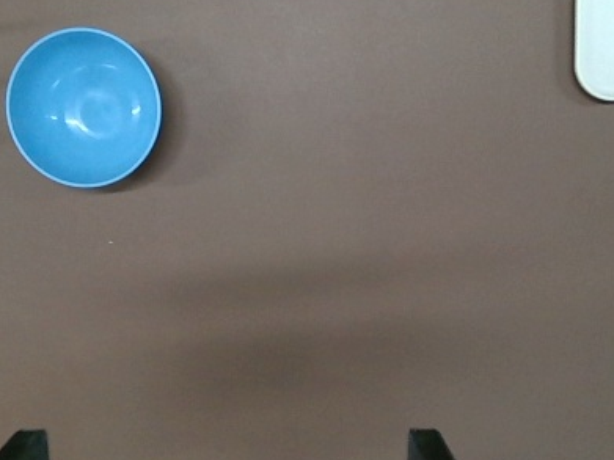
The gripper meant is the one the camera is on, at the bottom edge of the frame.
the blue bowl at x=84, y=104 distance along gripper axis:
15.8 inches
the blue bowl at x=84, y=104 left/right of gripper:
Left
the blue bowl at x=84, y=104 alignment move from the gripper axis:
Left: 6.2 inches; up: 5.0 inches
